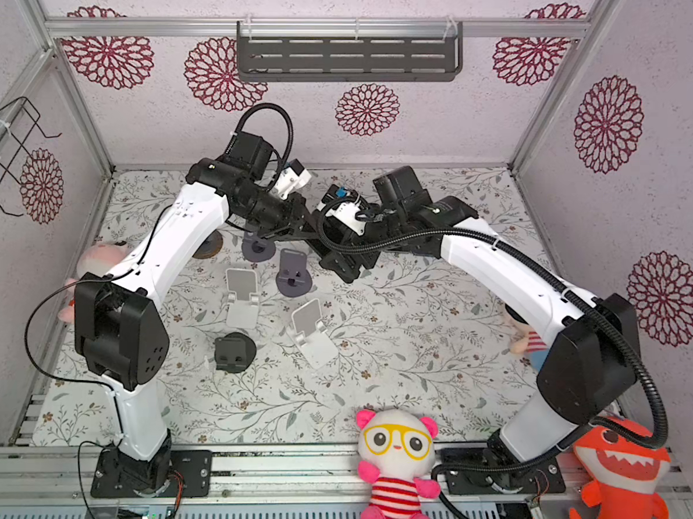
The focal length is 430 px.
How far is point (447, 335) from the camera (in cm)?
92.4
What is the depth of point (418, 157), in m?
1.27
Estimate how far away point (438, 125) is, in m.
1.20
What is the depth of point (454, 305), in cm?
96.6
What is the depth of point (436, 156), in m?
1.28
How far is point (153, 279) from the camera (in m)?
0.49
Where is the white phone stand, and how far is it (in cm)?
(313, 336), 90.1 cm
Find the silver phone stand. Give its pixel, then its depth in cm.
(242, 285), 91.4 cm
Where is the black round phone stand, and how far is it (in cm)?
(236, 354), 84.8 cm
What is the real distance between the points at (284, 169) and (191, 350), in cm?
43.3
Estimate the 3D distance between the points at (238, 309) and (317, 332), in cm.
18.6
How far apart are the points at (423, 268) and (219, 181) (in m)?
0.62
